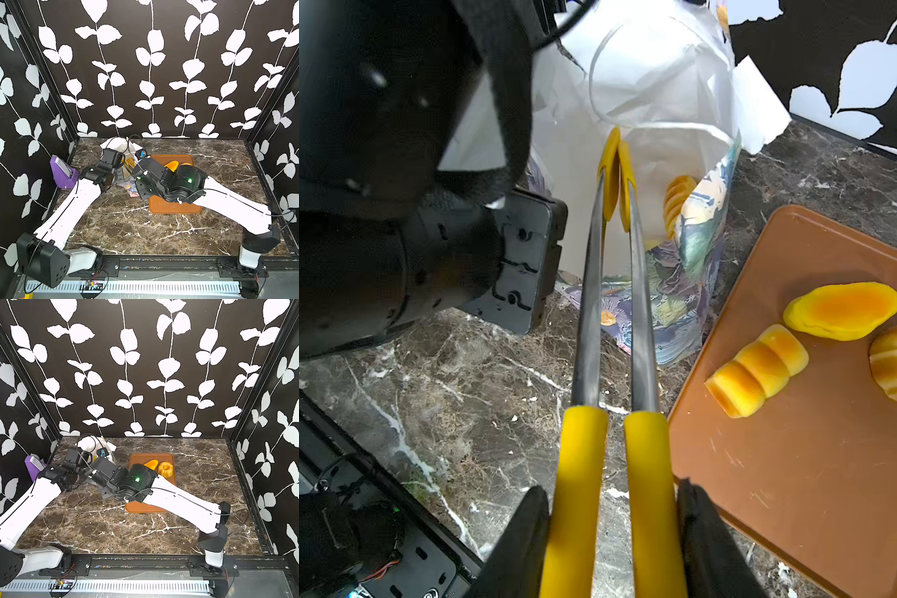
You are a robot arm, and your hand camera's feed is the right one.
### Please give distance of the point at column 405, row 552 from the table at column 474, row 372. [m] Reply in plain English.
The distance separating the point at column 405, row 552 and the table at column 474, row 372 is roughly 0.191 metres.

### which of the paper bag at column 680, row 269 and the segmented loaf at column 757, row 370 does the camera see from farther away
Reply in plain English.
Comparing the segmented loaf at column 757, row 370 and the paper bag at column 680, row 269, the more distant object is the segmented loaf.

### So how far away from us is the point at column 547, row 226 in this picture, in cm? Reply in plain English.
The point at column 547, row 226 has a depth from the camera of 16.4 centimetres.

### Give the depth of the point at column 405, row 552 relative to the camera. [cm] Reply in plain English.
The camera is separated from the point at column 405, row 552 by 37.2 centimetres.

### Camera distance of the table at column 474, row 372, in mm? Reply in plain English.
From where the picture was taken, the table at column 474, row 372 is about 435 millimetres away.

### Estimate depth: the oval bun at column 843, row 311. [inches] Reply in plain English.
The oval bun at column 843, row 311 sits 14.5 inches from the camera.

